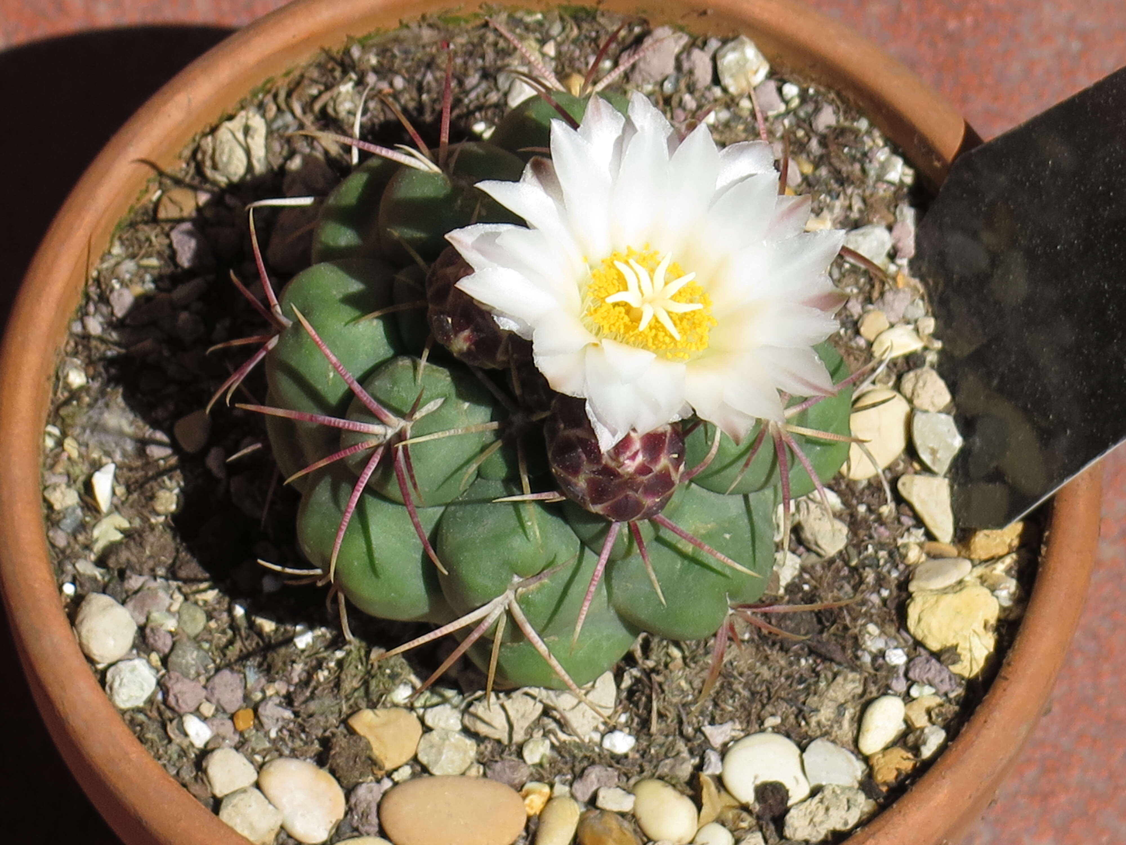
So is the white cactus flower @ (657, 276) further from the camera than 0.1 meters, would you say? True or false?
true
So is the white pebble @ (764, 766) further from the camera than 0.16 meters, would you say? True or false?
true
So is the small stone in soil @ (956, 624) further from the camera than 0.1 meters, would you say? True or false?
true
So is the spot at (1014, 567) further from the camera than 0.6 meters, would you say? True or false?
false
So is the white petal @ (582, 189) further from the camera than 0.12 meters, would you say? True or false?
true
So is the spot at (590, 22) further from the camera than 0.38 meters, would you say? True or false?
false
